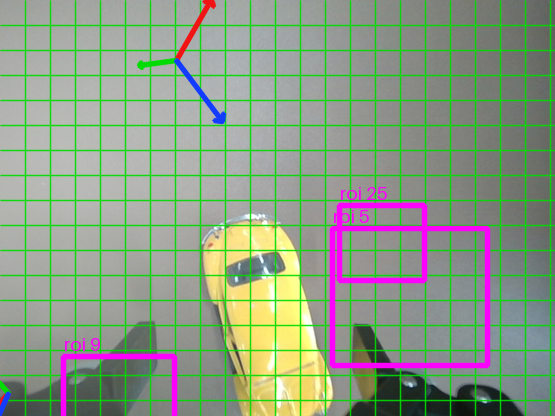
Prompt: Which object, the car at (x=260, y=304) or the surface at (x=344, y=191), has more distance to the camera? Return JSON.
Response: {"value": "surface at (x=344, y=191)"}

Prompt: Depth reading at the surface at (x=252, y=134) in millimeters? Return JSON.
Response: {"value_mm": 182}

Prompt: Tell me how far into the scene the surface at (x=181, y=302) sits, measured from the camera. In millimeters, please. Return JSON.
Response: {"value_mm": 172}

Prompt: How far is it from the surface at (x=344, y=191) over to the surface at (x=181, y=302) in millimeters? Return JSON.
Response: {"value_mm": 108}

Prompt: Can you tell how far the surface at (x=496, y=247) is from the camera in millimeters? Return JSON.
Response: {"value_mm": 217}

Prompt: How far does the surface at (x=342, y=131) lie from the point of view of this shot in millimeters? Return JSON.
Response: {"value_mm": 194}

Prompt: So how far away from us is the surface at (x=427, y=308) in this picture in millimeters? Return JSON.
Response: {"value_mm": 204}

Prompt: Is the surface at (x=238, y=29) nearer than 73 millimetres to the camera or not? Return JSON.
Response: {"value": false}

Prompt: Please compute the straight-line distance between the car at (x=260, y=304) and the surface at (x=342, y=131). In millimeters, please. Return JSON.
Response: {"value_mm": 107}

